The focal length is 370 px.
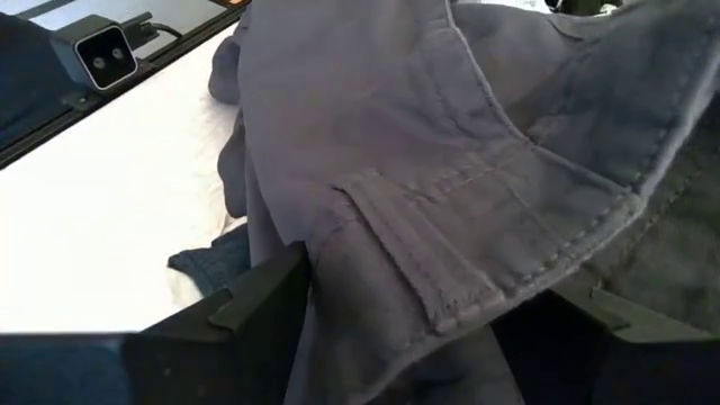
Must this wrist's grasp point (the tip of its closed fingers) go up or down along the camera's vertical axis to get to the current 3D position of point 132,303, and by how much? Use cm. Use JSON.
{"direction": "down", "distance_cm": 4.3}

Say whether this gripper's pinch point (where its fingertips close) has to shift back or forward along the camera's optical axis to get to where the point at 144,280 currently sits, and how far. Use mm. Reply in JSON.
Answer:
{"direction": "forward", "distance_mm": 124}

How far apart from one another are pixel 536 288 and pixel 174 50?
429mm

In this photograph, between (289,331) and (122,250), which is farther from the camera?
(122,250)

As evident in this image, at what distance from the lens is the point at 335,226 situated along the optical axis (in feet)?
0.365

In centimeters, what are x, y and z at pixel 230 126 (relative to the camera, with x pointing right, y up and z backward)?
(-12.0, 7.0, -33.1)

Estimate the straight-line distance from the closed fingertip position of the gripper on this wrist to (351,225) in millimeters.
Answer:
18

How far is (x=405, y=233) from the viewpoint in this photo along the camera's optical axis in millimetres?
103

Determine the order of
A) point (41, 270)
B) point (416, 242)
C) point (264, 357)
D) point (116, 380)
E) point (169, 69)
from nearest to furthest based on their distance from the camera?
1. point (116, 380)
2. point (264, 357)
3. point (416, 242)
4. point (41, 270)
5. point (169, 69)

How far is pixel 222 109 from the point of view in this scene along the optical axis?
343mm

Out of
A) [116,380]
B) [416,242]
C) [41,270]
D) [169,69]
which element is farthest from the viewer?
[169,69]

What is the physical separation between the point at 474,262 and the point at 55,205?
29.3cm

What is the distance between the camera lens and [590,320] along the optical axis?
6.2 centimetres

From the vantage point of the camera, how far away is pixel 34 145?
284 millimetres

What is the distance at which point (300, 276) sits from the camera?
9.2cm

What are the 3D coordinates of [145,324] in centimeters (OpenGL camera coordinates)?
(-12.9, -7.2, -21.6)

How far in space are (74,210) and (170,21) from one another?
0.272m

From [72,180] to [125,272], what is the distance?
0.312 feet

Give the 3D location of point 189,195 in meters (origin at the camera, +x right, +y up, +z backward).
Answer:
(-0.132, 0.006, -0.280)

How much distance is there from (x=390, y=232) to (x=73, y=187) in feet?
0.901

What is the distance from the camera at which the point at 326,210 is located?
0.389 feet

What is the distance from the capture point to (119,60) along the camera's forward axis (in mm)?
333

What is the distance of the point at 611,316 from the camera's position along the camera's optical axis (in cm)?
6.3

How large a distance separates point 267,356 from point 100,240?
23.4 centimetres

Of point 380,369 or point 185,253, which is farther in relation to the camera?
point 185,253

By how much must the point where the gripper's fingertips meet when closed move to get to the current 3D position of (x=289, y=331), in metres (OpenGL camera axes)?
(-0.027, -0.011, 0.024)
